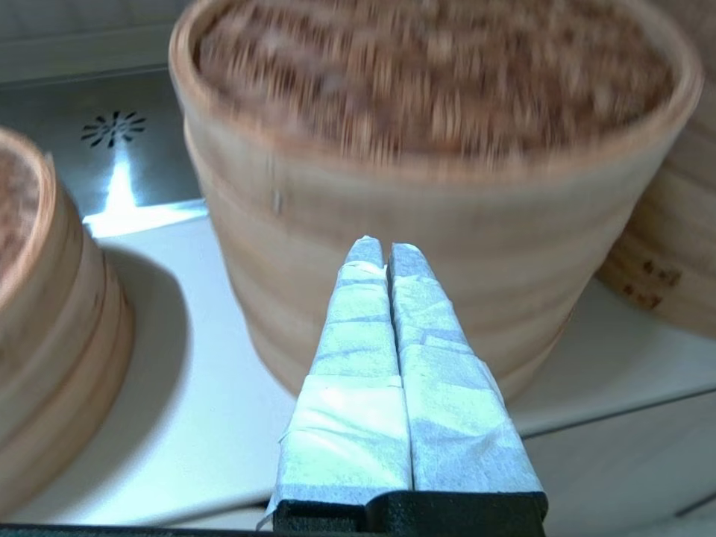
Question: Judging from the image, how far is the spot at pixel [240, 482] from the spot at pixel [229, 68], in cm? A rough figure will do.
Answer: 26 centimetres

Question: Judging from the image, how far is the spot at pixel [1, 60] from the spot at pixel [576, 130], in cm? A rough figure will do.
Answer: 83 centimetres

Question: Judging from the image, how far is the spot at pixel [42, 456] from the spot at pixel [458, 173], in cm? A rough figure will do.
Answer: 31 centimetres

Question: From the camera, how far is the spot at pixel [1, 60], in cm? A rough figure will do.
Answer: 70 centimetres

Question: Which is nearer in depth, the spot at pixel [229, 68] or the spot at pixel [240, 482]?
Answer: The spot at pixel [229, 68]

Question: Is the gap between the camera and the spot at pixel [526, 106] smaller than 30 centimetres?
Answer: Yes

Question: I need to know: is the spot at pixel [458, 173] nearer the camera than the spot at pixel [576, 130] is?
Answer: Yes

